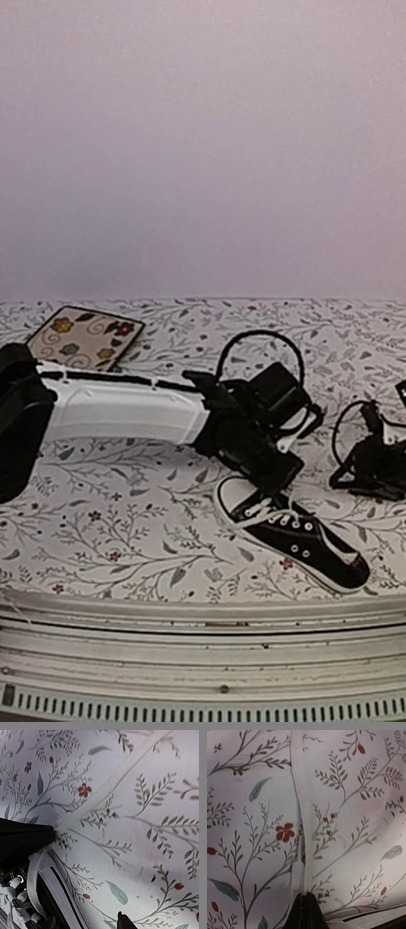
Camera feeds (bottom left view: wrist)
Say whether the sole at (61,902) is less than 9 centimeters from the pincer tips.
Yes.
